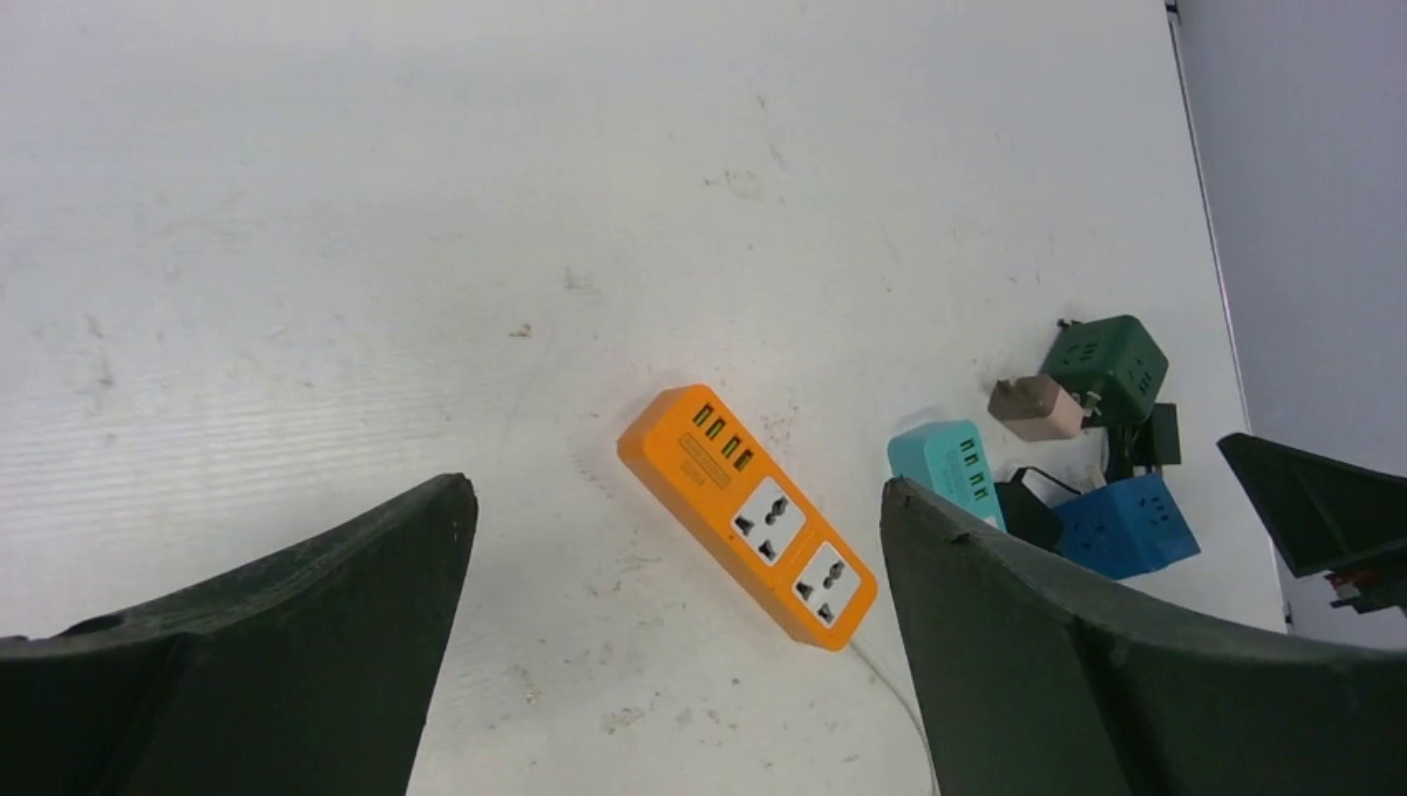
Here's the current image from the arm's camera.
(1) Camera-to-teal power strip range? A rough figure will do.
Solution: 42cm
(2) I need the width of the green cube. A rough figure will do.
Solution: 8cm
